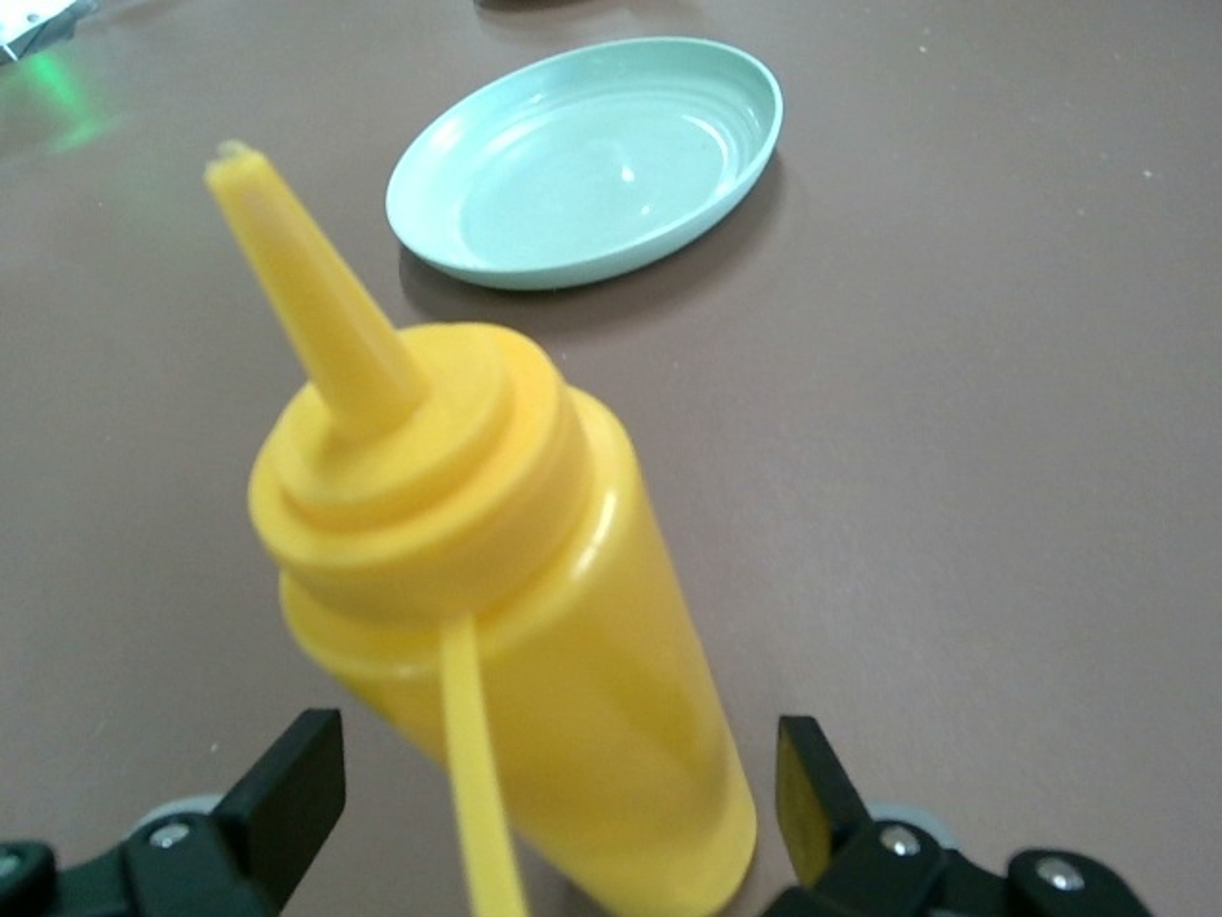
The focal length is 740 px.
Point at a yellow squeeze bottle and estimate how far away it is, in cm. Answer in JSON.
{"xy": [443, 488], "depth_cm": 7.5}
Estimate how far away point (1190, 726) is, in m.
0.176
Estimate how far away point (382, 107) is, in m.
0.504
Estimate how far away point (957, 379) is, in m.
0.254
